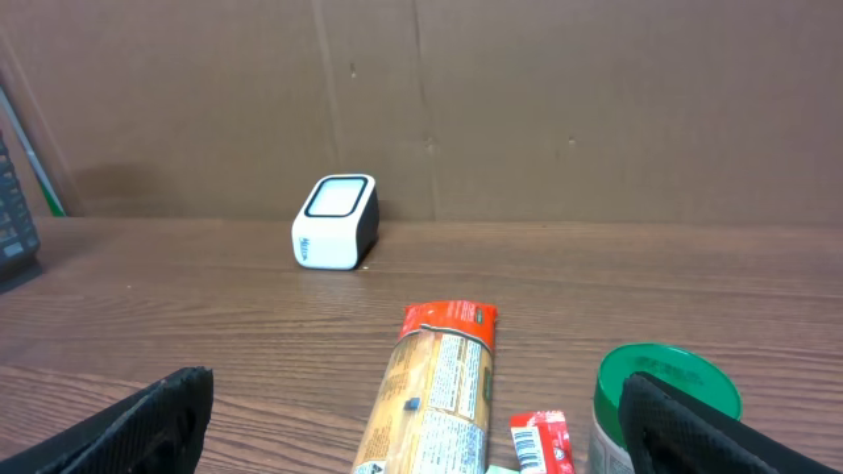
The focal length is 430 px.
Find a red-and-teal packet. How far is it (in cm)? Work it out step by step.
Pixel: (540, 441)
Opposite edges: (515, 447), (570, 440)
Size in pixels = sqrt((570 - 515)^2 + (447 - 440)^2) = 55 px
Real size ≈ 3.2 cm
Distance from the camera = focal length * real size / size in pixels = 430 * 3.2 / 55 = 25.0 cm
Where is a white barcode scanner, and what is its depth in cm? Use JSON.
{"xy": [335, 220], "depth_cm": 53.0}
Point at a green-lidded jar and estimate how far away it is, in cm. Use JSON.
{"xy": [694, 375], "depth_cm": 22.2}
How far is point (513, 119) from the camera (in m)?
0.561
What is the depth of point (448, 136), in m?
0.596
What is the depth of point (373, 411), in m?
0.305
